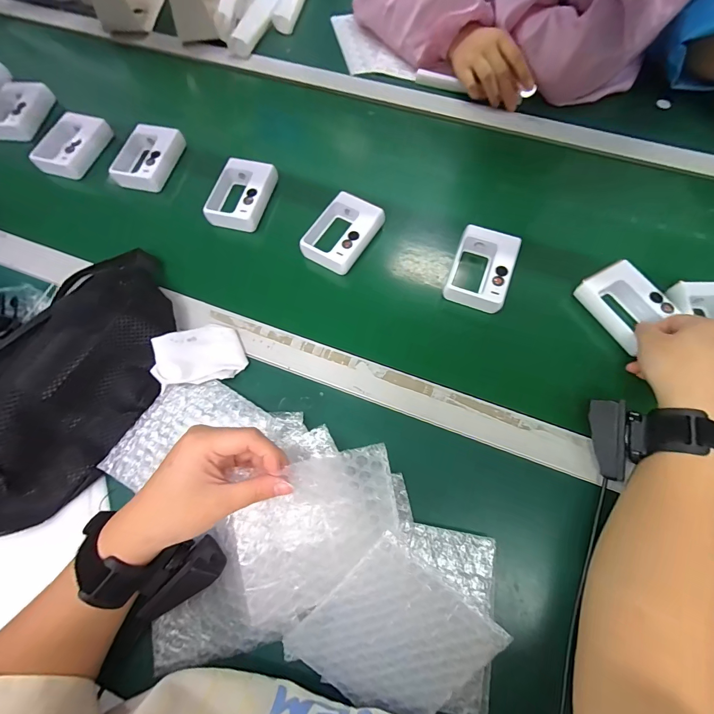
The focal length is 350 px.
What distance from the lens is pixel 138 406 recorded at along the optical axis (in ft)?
1.127

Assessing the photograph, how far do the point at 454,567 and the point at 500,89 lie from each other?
0.596 m

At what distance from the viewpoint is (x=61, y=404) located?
1.067ft

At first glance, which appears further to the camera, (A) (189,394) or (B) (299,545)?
(A) (189,394)

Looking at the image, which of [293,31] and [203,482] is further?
[293,31]

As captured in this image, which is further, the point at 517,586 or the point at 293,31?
the point at 293,31

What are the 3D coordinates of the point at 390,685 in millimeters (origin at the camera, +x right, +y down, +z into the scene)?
(25, 248, 263)

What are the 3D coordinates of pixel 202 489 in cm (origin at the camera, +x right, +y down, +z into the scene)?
(-10.5, 8.9, 23.6)

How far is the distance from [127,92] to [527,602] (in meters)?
1.019

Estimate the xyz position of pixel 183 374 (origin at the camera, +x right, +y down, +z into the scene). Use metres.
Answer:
(-0.171, 0.017, 0.345)

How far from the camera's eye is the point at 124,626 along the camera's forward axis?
0.278m

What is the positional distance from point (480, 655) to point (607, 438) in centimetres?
20.4

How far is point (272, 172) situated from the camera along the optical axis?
457 mm

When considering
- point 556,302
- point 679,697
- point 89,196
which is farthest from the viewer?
point 89,196

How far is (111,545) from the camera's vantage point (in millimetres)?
234

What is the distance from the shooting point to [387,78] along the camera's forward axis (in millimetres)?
553

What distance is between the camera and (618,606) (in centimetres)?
25.2

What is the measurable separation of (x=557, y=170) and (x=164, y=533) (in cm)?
73.0

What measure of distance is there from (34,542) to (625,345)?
0.632 m

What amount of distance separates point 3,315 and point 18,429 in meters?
0.154

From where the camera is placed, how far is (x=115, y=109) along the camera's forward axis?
2.293 feet

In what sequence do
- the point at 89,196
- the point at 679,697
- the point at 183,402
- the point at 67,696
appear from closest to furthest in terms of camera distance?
the point at 679,697
the point at 67,696
the point at 183,402
the point at 89,196

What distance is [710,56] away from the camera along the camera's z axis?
1.533ft
